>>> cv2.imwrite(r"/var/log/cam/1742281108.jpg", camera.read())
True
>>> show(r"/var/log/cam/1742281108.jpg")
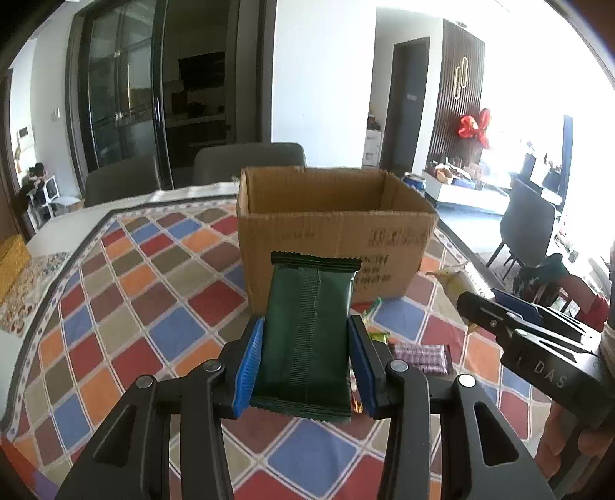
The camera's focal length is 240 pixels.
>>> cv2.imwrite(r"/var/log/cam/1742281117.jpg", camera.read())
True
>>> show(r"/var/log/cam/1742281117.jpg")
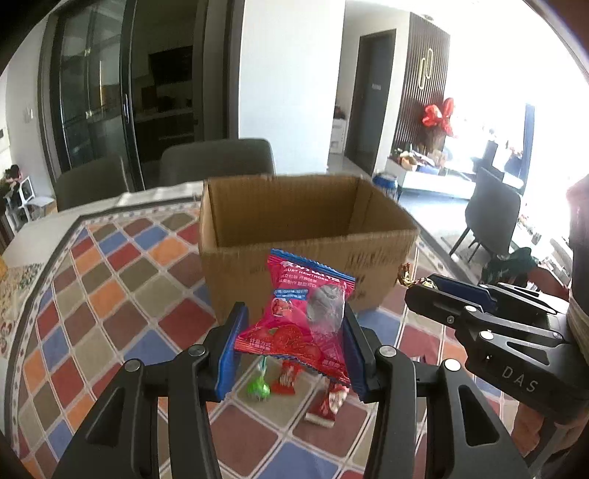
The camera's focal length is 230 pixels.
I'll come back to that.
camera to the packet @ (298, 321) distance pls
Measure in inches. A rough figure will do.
Roughly 4 inches
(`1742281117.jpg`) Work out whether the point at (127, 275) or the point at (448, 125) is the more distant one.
The point at (448, 125)
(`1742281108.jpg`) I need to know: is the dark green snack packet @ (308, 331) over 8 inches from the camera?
No
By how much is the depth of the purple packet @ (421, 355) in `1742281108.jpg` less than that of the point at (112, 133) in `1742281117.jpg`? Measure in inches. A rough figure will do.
66 inches
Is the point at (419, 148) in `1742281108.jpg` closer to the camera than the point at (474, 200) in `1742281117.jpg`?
No
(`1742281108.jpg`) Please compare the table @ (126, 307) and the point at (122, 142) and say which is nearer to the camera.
The table @ (126, 307)
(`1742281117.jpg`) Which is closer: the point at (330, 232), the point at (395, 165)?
The point at (330, 232)
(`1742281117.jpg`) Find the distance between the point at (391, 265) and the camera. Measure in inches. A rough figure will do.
Roughly 10 inches
